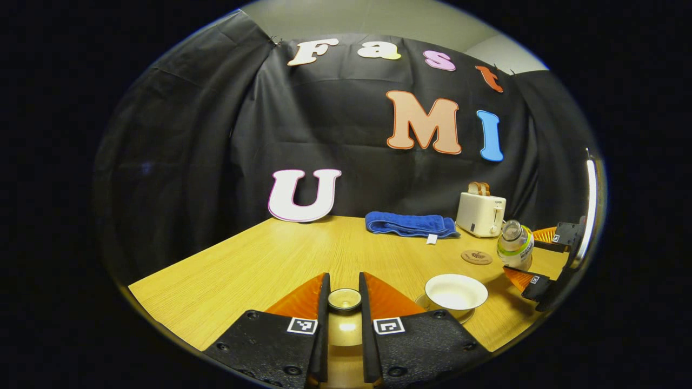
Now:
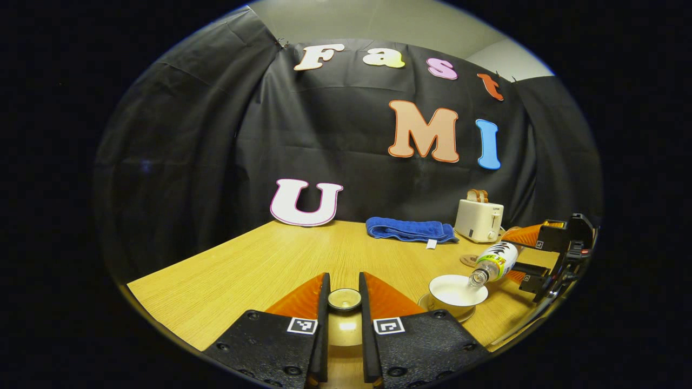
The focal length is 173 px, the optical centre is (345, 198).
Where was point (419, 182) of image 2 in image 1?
[420, 175]
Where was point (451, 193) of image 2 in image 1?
[452, 185]
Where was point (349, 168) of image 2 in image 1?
[346, 162]
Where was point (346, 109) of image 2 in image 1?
[342, 102]
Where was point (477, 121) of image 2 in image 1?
[478, 112]
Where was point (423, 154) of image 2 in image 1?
[423, 146]
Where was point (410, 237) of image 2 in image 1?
[409, 232]
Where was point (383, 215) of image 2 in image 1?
[382, 209]
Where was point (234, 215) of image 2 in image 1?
[233, 213]
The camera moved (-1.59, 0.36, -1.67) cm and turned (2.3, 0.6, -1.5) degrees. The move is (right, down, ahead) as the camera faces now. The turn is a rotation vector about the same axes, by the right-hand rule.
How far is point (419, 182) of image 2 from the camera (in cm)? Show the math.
Same point in image 1: (420, 175)
Lens distortion: small
With the camera's turn undone = (420, 175) rotated by (-2.3, -0.6, 1.5) degrees = (418, 184)
Shift in y = 184 − 182 = 2 px, too small to triangulate
Estimated depth ≈ 79.6 cm
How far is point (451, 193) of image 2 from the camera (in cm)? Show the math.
Same point in image 1: (452, 185)
Lens distortion: too large to triangulate
Estimated depth ≈ 78.4 cm
